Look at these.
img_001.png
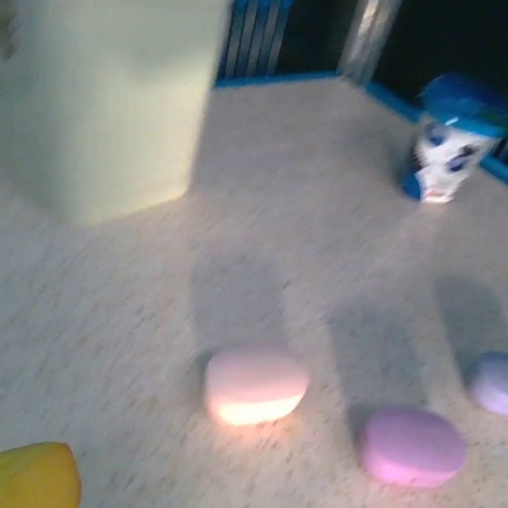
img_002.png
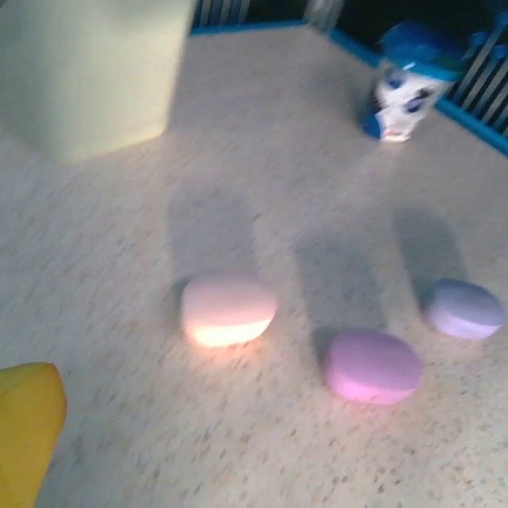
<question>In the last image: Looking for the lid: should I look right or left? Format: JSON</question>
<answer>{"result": "right"}</answer>
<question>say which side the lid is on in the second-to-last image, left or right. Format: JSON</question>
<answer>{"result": "right"}</answer>
